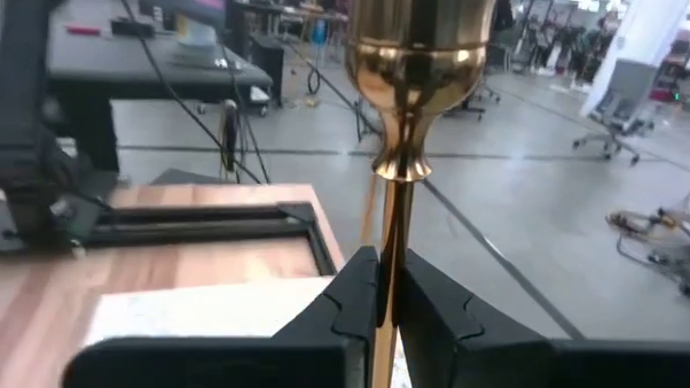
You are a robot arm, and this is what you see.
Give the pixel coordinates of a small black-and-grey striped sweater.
I can't find the small black-and-grey striped sweater in this picture.
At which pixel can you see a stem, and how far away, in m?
(390,239), 0.092 m
